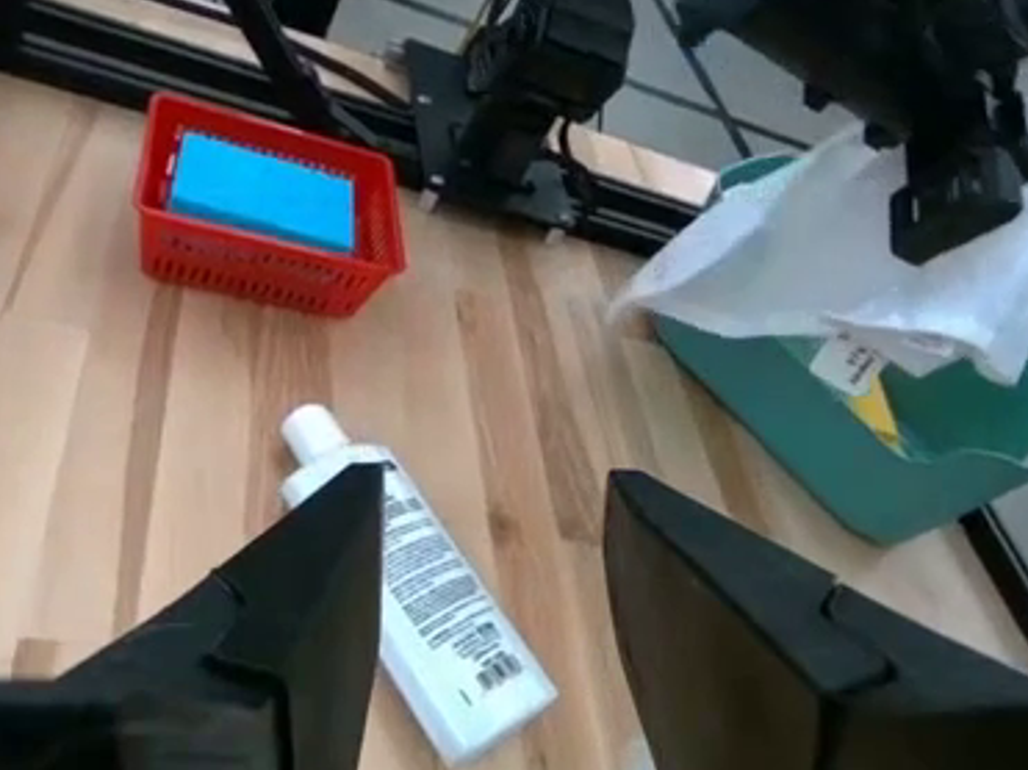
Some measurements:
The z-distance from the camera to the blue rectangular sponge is 19.9 inches.
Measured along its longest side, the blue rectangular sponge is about 4.1 inches.
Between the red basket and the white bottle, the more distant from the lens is the red basket.
